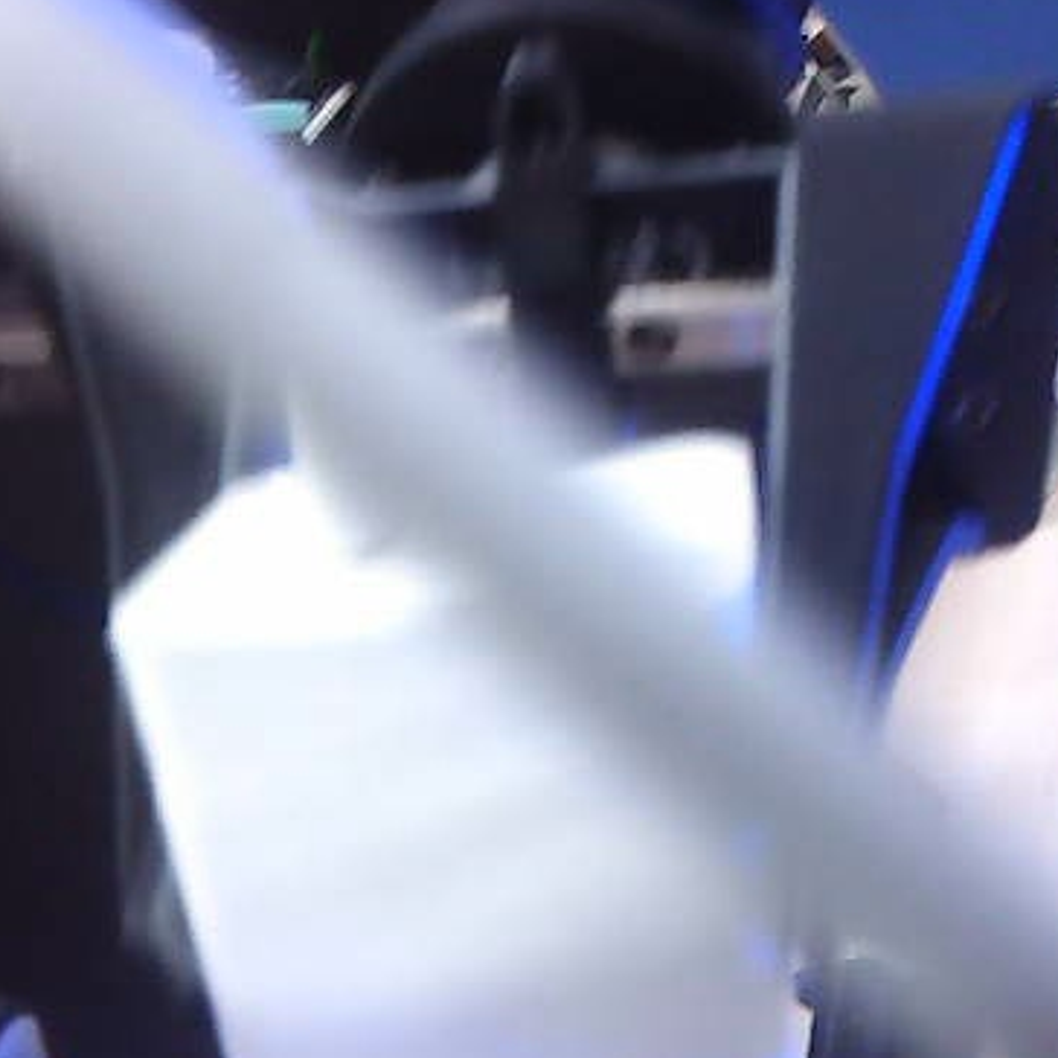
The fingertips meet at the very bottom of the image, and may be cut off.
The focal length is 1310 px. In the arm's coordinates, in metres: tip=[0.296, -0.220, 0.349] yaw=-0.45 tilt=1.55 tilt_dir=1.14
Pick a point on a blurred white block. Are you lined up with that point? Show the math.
Blurred white block: pixel (466, 815)
Where the gripper would land if lowered vertically: (532, 1025)
Offset right in the image: about 0.011 m (measured parallel to the ground, though from here the point appears left of the landing spot)
Offset up in the image: about 0.003 m
Image right, in the arm's axes = (cos(yaw), sin(yaw)) = (cos(-0.45), sin(-0.45)) = (0.900, -0.435)
Image up, in the arm's axes = (-sin(yaw), cos(yaw)) = (0.435, 0.900)
Move = offset right * image right + offset up * image up = 0.011 * (0.900, -0.435) + 0.003 * (0.435, 0.900) = (0.011, -0.002) m
New position = tip + move = (0.296, -0.220) + (0.011, -0.002) = (0.307, -0.222) m
Distance to move = sqrt(0.011^2 + (-0.002)^2) = 0.011 m
Lined up (within 0.02 m)? 0.011 < 0.02, so yes
